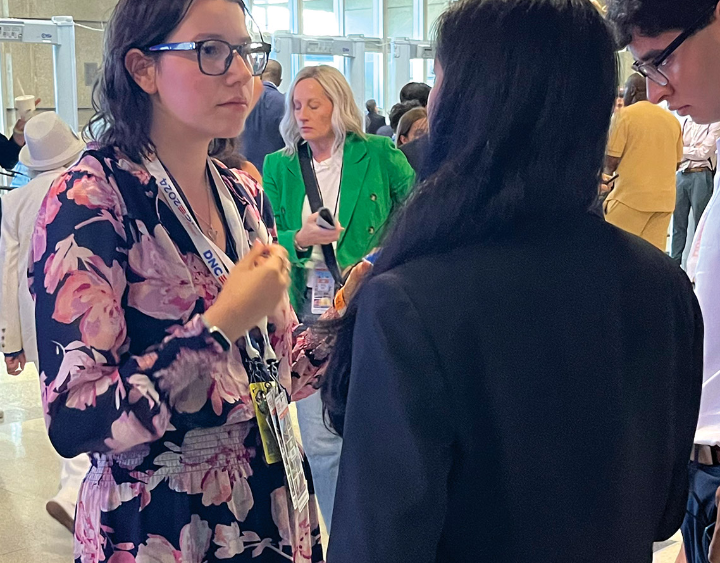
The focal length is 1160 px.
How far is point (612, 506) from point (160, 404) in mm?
644

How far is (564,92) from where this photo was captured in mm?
1166

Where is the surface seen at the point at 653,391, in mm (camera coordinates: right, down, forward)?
(312, 117, 1218)

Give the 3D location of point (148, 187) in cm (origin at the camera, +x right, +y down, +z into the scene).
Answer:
(-31, -14, 170)

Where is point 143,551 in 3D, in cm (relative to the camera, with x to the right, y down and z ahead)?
(-31, 39, 164)

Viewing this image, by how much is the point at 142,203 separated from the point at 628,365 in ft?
2.62

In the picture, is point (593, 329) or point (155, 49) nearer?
point (593, 329)

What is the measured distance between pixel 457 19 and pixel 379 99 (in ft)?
60.3

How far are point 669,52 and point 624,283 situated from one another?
0.65m

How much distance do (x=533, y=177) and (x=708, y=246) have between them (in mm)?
689

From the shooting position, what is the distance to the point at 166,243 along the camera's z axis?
5.50ft

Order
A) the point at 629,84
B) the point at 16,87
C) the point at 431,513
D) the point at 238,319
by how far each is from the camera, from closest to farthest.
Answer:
the point at 431,513, the point at 238,319, the point at 629,84, the point at 16,87

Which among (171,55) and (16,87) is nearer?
(171,55)

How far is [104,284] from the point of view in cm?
159

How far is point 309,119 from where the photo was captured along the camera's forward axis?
441cm

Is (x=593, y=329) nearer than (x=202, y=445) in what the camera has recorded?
Yes

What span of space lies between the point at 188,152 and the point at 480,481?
894mm

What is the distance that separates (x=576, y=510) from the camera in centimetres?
115

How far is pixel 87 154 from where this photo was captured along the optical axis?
172cm

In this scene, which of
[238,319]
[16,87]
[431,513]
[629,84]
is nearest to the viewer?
[431,513]

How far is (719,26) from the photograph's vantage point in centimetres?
169

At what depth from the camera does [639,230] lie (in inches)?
234

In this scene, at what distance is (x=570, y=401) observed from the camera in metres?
1.14
